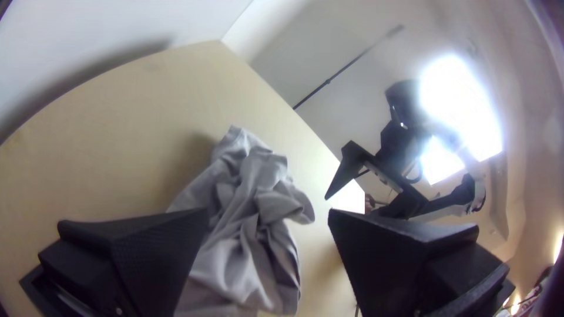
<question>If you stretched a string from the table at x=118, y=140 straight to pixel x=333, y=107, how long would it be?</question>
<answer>They're about 127.2 centimetres apart.</answer>
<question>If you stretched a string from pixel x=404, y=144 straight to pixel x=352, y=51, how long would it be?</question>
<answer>They're about 105.0 centimetres apart.</answer>
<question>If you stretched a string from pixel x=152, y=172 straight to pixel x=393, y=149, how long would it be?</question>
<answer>They're about 34.5 centimetres apart.</answer>
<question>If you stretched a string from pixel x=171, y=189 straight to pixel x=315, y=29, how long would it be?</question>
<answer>They're about 128.2 centimetres apart.</answer>
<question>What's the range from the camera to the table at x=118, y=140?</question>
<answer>Maybe 23.7 centimetres.</answer>
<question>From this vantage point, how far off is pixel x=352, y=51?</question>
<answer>Its depth is about 101.4 centimetres.</answer>
